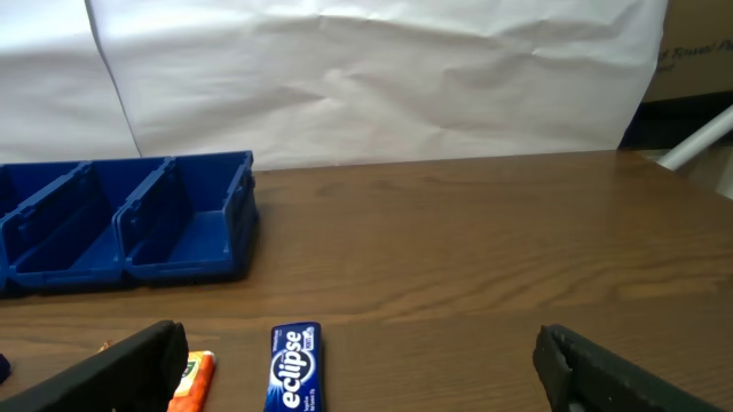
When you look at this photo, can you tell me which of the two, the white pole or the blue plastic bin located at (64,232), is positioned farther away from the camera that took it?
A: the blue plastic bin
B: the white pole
B: the white pole
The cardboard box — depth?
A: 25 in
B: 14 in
A: 25 in
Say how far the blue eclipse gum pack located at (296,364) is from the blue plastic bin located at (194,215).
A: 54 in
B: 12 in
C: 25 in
B: 12 in
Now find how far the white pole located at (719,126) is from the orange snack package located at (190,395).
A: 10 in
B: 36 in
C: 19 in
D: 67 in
B: 36 in
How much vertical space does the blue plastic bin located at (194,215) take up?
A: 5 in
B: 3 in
B: 3 in
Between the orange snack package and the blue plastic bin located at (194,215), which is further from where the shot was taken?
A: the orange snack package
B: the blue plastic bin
B: the blue plastic bin
